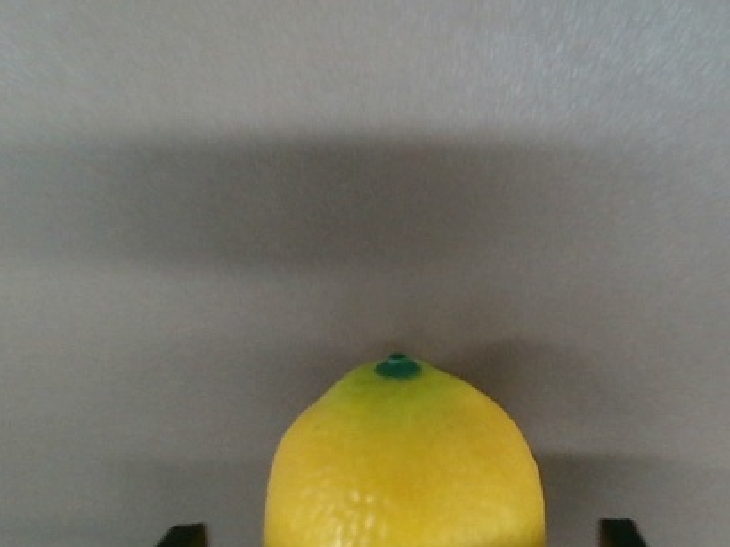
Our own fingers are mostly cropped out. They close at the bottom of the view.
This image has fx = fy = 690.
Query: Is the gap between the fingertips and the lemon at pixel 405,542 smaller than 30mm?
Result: no
